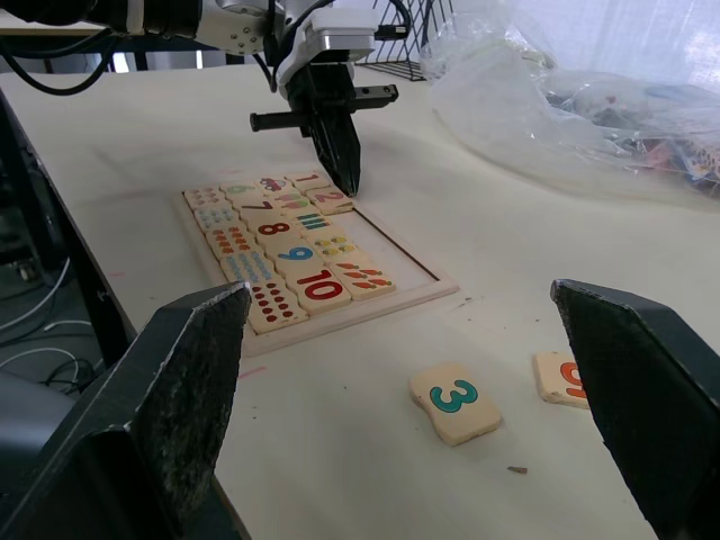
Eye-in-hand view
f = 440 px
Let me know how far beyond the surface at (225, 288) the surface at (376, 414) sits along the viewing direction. It's 0.095 metres deeper.
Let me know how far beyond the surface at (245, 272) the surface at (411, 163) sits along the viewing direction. It's 0.182 metres deeper.
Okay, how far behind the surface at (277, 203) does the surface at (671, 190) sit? Around 0.067 metres deeper.
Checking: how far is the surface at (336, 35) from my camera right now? Approximately 0.297 metres.
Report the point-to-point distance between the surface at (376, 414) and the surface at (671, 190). The distance is about 0.382 metres.
